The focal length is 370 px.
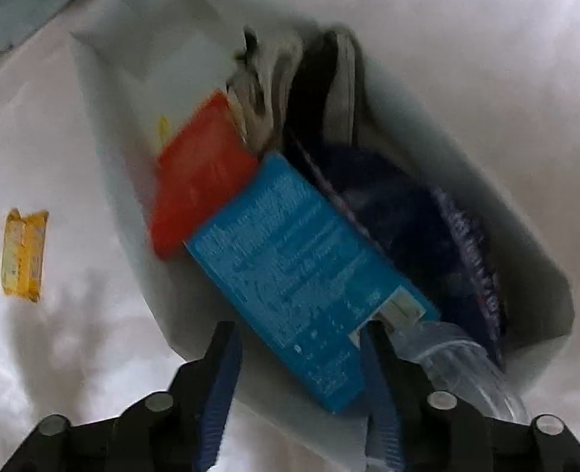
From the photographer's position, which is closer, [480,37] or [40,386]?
[480,37]

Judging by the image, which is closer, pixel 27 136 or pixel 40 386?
pixel 40 386

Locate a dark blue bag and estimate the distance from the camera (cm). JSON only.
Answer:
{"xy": [403, 228], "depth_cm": 15.0}

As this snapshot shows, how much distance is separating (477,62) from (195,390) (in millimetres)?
267

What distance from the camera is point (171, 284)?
17.2 centimetres

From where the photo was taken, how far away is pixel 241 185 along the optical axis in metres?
0.160

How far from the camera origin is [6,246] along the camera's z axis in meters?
0.363

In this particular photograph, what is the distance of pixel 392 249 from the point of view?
0.149 meters

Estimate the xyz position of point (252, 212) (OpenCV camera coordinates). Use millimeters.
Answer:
(-16, -10, 161)

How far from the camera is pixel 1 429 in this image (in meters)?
0.324

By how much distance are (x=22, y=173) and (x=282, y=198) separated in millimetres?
417

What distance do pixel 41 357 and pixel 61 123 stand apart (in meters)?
0.269

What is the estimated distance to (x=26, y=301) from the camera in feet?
1.108

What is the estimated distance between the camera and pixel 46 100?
403 mm

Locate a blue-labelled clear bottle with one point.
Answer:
[466,370]

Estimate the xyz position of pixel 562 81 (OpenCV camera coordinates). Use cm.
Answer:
(19.6, -11.3, 19.9)

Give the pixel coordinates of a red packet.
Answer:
[199, 167]

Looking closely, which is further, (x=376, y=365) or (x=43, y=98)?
(x=43, y=98)

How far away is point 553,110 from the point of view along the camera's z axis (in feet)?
0.652

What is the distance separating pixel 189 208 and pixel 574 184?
0.758ft
